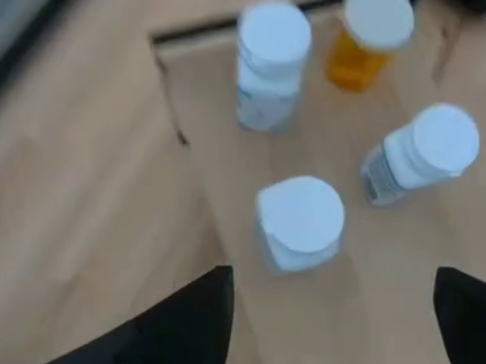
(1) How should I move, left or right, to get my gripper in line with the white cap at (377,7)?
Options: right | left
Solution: right
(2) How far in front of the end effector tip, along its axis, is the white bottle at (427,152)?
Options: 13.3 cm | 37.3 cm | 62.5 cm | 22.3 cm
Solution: 13.3 cm
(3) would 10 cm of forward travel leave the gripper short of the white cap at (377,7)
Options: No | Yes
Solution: Yes
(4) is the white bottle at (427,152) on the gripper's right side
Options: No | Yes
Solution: Yes
